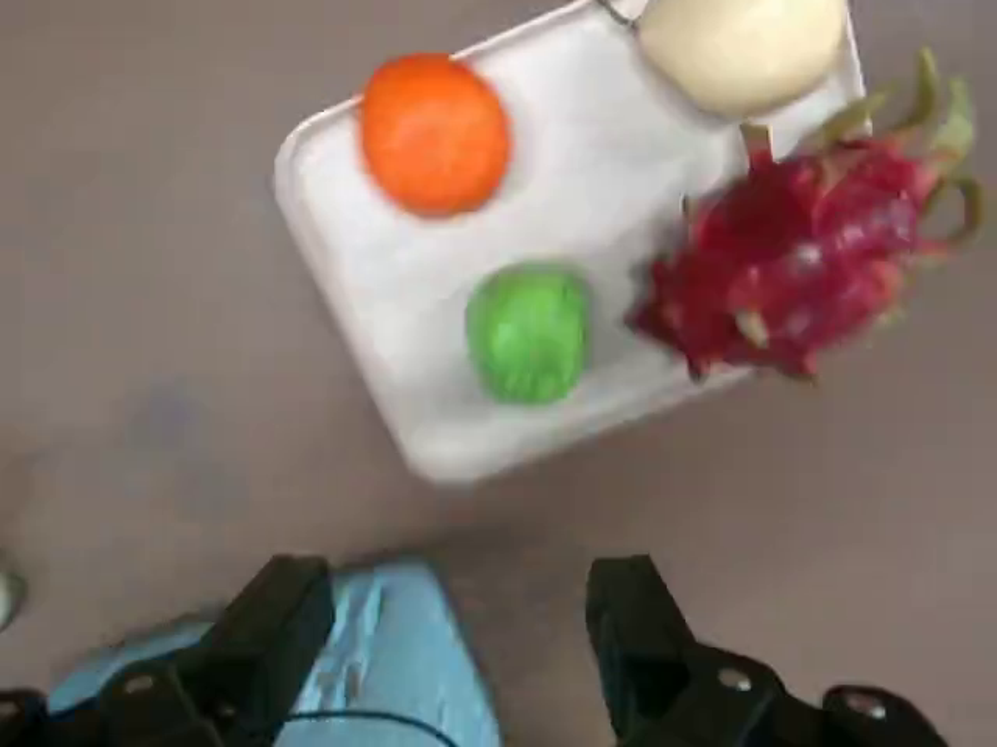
| the green apple at pixel (528, 332) aperture needed | 65 millimeters |
| depth order the white tray at pixel (359, 249) vs the orange at pixel (433, 134) - farther | the white tray |
| the green apple at pixel (528, 332) depth from viewpoint | 286 millimeters |
